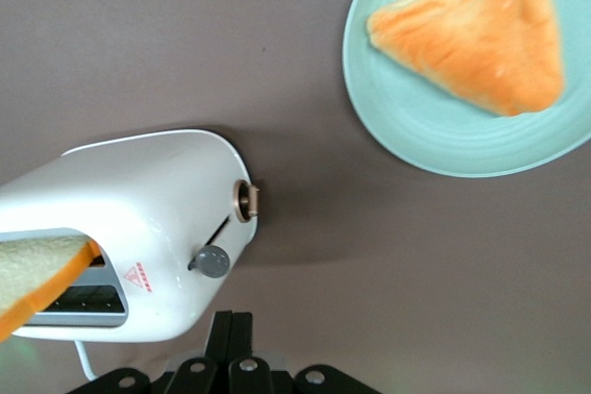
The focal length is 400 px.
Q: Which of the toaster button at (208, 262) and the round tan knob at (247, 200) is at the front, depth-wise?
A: the toaster button
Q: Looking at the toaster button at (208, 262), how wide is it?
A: 2.3 centimetres
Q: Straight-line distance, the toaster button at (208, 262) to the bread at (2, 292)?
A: 13.6 centimetres
